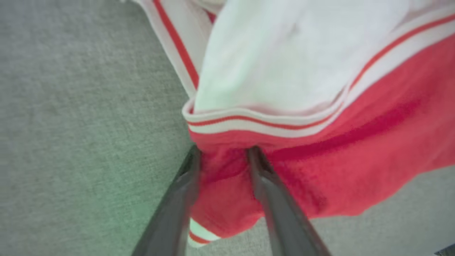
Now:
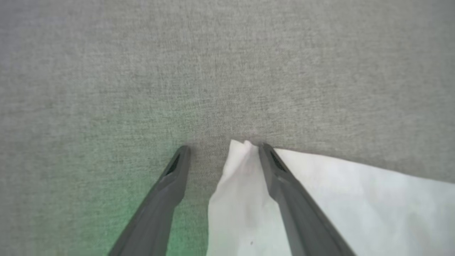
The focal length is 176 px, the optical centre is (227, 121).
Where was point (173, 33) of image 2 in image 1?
out of view
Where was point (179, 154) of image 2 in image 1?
on the gripper
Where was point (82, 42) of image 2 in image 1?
out of view
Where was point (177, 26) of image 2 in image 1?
out of view
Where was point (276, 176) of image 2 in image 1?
on the gripper
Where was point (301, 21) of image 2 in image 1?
out of view
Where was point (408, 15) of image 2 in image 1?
out of view
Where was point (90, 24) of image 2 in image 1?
out of view
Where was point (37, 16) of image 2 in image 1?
out of view
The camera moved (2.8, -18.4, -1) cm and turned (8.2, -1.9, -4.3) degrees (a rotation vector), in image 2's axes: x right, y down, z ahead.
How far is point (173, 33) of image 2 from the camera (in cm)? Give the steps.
Match in image 1: out of view, so can't triangulate
Depth ≈ 12.3 cm
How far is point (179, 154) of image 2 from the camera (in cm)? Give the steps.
Match in image 1: it moves with the camera, so can't triangulate
Depth ≈ 9.2 cm
